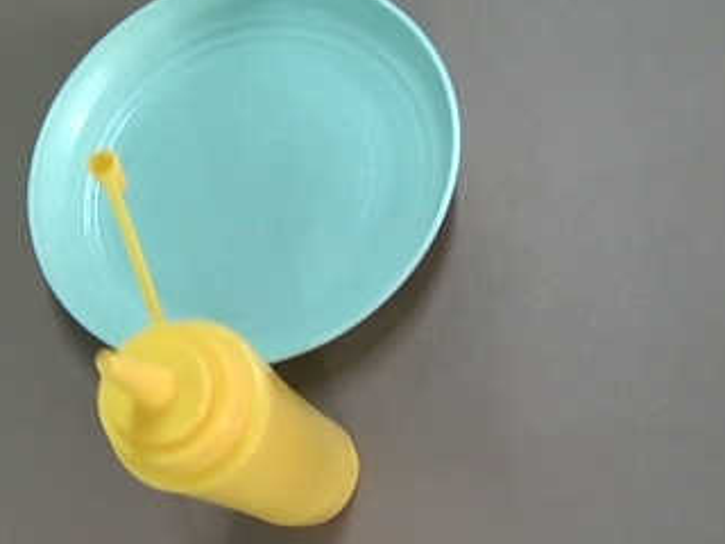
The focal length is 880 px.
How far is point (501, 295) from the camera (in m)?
0.373
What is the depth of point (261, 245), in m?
0.395
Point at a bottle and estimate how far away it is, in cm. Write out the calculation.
Position in the image: (232, 445)
Edge pixels: (104, 429), (226, 327)
Span in pixels = √((226 - 104)² + (429 - 327)²) = 159 px
True span ≈ 4.2 cm
Distance = focal length × true span / span in pixels = 880 × 4.2 / 159 = 23.2 cm
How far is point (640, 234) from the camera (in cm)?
36.9
